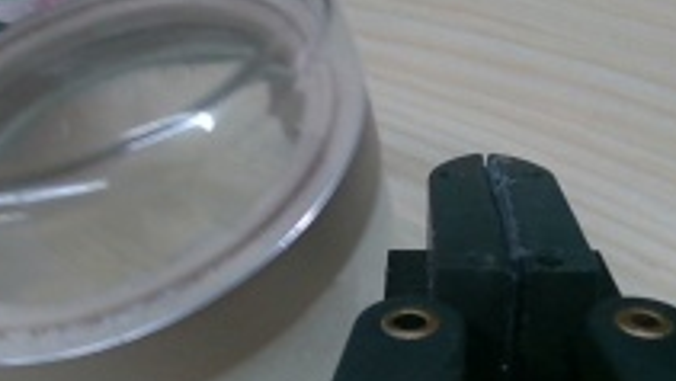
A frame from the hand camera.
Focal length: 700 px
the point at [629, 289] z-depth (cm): 17.6
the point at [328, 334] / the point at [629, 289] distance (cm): 8.0
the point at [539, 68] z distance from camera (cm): 23.7
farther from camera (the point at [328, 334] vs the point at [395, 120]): point at [395, 120]
